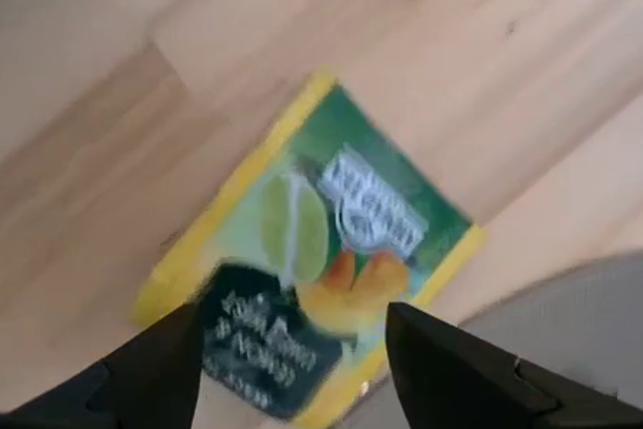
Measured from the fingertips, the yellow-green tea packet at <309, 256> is 18 mm away.
